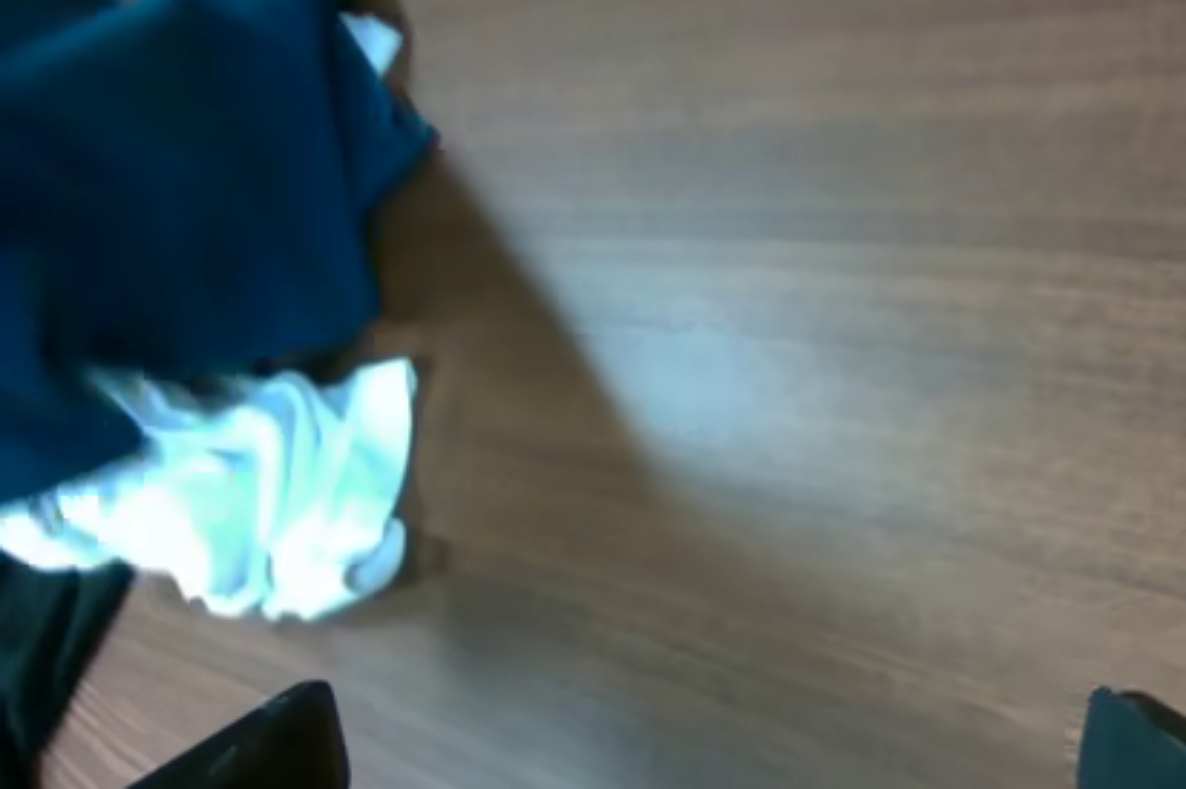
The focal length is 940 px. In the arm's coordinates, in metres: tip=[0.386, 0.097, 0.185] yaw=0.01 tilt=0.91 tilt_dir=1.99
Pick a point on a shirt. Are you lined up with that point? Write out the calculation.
Shirt: at (82, 220)
Going straight down, the gripper lands at: (1057, 755)
Offset right in the picture ≈ -0.320 m
Offset up in the picture ≈ 0.190 m
Picture right, in the arm's axes = (cos(yaw), sin(yaw)) = (cos(0.01), sin(0.01)) = (1.000, 0.010)
Picture up, in the arm's axes = (-sin(yaw), cos(yaw)) = (-0.010, 1.000)
Move = offset right · picture right + offset up · picture up = -0.320 · (1.000, 0.010) + 0.190 · (-0.010, 1.000) = (-0.322, 0.187) m
New position = tip + move = (0.386, 0.097) + (-0.322, 0.187) = (0.064, 0.284) m
Distance to move = √((-0.322)² + 0.187²) = 0.372 m
Lined up (within 0.02 m)? 0.372 ≥ 0.02, so no
